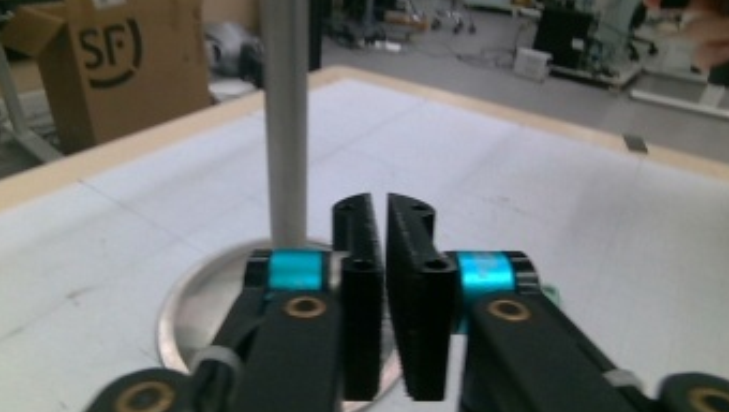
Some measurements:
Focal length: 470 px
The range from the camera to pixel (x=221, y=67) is 260 centimeters.
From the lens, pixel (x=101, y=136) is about 158 centimeters away.
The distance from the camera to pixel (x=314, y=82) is 66 centimeters.
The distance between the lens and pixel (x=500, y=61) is 369 centimeters.
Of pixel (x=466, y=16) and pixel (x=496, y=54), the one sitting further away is pixel (x=466, y=16).
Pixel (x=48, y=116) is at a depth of 201 centimeters.
